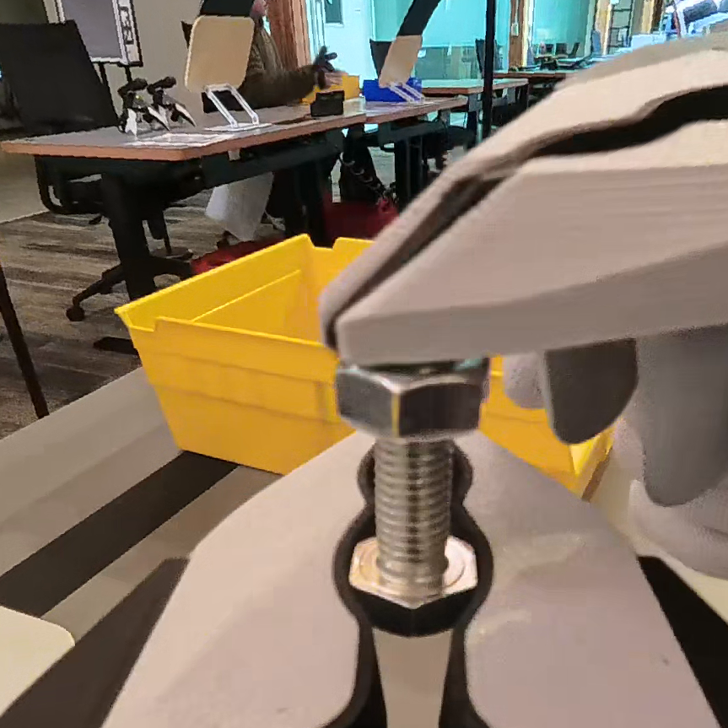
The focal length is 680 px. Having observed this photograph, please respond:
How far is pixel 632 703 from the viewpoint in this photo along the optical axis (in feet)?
0.212

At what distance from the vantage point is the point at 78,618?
0.331 m

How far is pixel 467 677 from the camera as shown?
0.069 m

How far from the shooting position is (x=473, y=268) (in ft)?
0.236

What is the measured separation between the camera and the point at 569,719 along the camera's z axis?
63 millimetres
